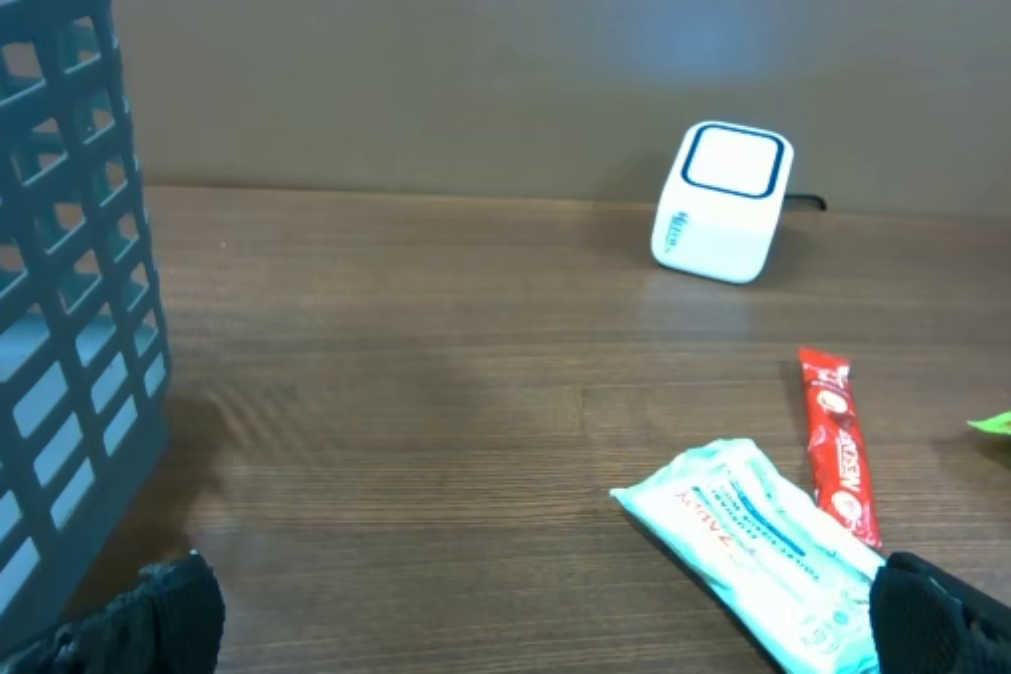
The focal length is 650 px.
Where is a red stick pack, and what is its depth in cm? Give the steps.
Position in the image: (838, 455)
Endpoints: (808, 453), (861, 443)
Apparent size = √((861 - 808)² + (453 - 443)²) = 54 px
Actual size ≈ 3.0 cm
Distance = focal length × actual size / apparent size = 650 × 3.0 / 54 = 36.1 cm
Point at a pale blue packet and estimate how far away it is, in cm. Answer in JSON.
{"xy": [772, 551], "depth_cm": 27.3}
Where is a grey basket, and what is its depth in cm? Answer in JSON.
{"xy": [40, 330], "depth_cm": 21.2}
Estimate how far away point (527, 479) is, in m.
0.328
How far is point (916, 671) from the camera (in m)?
0.085
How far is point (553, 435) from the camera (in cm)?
35.5
